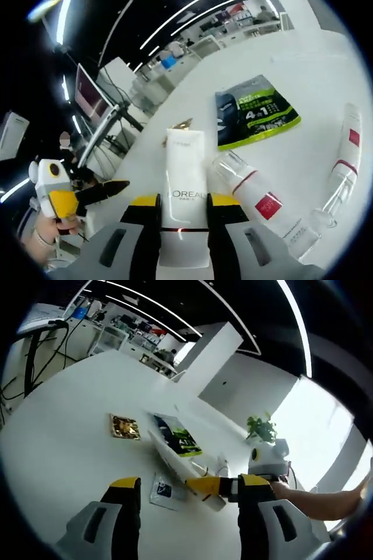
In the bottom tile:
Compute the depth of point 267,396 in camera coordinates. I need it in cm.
244.9

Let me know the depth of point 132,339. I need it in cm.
283.4

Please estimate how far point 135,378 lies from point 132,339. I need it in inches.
139.2

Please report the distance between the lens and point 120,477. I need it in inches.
5.4

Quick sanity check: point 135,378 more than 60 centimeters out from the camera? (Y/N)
N

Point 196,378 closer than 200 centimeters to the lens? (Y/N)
N

